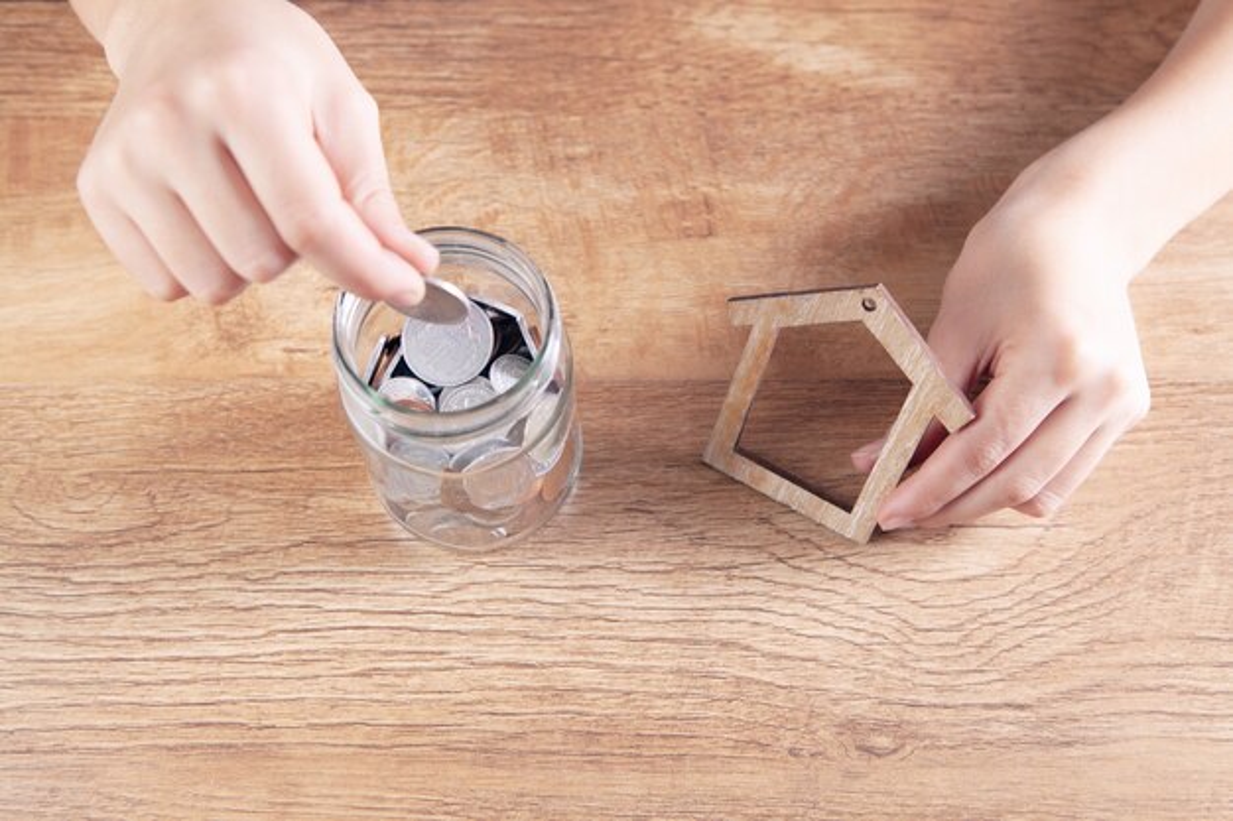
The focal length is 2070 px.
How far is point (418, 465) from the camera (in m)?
0.633
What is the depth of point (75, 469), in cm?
67.1
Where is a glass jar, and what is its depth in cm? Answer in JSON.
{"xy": [475, 442], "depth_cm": 62.4}
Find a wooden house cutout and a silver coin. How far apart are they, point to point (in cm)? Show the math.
Wooden house cutout: at (903, 428), depth ≈ 63.7 cm
Silver coin: at (448, 347), depth ≈ 63.9 cm
Difference across the image ≈ 14.2 cm
Depth difference = 63.9 - 63.7 = 0.2 cm
Total distance = sqrt(difference across the image^2 + depth difference^2) = sqrt(14.2^2 + 0.2^2) = 14.2 cm
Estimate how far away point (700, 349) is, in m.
0.693
